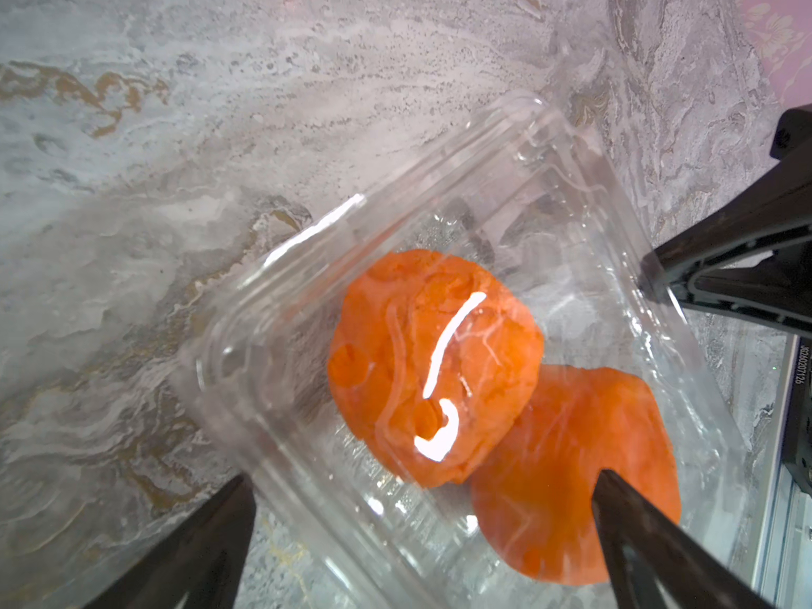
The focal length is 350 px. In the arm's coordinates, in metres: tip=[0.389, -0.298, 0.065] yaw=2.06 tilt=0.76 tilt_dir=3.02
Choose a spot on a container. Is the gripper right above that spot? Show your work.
Container: pixel (511, 198)
Spot straight below the gripper: (363, 441)
Error right in the picture ≈ 0.082 m
Error up in the picture ≈ 0.108 m
Picture right, in the arm's axes = (cos(yaw), sin(yaw)) = (cos(2.06), sin(2.06)) = (-0.470, 0.883)
Picture up, in the arm's axes = (-sin(yaw), cos(yaw)) = (-0.883, -0.470)
Move = error right * picture right + error up * picture up = 0.082 * (-0.470, 0.883) + 0.108 * (-0.883, -0.470) = (-0.134, 0.022) m
Goal = tip + move = (0.389, -0.298) + (-0.134, 0.022) = (0.255, -0.276) m
Length of the move = sqrt((-0.134)^2 + 0.022^2) = 0.136 m
Lined up (within 0.02 m)? 0.136 >= 0.02, so no
